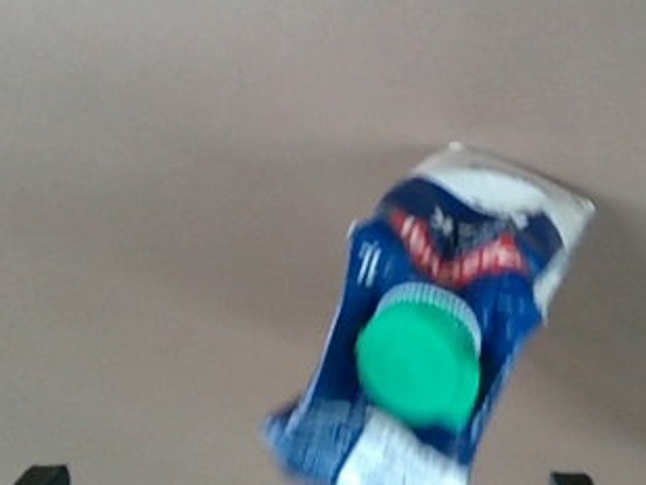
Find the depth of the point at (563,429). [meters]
0.408 meters.

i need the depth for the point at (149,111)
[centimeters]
45.5 centimeters.

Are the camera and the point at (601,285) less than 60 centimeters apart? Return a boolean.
True

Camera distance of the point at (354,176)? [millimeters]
418 millimeters.

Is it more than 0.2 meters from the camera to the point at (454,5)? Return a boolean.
True

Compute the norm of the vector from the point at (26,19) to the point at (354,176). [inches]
8.6 inches.

